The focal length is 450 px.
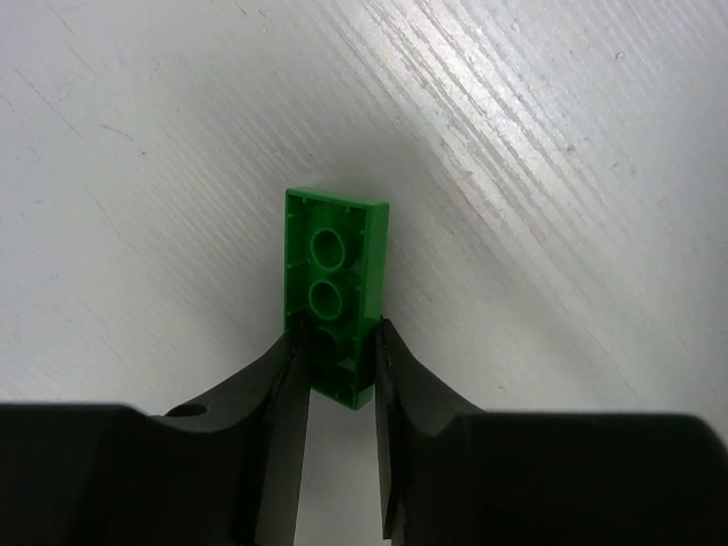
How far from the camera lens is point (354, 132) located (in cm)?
13.4

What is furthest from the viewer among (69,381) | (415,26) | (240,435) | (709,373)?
(69,381)

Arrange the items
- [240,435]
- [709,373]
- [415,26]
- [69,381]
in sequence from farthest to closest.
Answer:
[69,381], [709,373], [415,26], [240,435]

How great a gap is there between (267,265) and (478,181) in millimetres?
73

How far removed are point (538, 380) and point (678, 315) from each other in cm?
4.9

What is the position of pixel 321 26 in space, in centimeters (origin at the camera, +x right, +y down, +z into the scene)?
(-1.2, -7.2, 12.6)

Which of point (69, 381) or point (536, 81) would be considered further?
point (69, 381)

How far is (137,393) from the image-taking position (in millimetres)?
169

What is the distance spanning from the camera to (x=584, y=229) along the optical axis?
13.7 centimetres

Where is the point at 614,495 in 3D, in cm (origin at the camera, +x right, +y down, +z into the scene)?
(1.7, 1.5, 3.0)

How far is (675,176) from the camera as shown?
13.0cm

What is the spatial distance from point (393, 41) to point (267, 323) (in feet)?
0.32

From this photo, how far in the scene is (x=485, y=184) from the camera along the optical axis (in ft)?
0.45

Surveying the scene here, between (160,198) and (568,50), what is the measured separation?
5.16 inches

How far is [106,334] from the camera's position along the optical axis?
0.534 feet

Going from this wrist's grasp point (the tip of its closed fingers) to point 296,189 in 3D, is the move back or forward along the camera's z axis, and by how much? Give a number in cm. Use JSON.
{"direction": "back", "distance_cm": 2.1}

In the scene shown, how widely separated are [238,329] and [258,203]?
0.05 m

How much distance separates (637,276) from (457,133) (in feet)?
0.24

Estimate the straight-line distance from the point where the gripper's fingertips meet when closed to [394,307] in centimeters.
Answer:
1.8

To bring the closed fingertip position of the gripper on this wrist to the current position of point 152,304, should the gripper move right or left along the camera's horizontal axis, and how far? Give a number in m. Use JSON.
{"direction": "left", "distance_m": 0.069}

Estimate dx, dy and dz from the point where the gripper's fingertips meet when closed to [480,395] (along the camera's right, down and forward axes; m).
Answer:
(0.048, 0.024, 0.008)

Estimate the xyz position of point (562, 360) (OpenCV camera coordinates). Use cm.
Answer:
(6.8, 2.7, 15.1)

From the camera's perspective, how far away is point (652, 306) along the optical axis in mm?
143

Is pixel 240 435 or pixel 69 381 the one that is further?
pixel 69 381

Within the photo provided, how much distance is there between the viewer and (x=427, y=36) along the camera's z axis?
0.409 feet

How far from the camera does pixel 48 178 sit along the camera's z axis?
0.15 m

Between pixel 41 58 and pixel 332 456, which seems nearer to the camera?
pixel 41 58
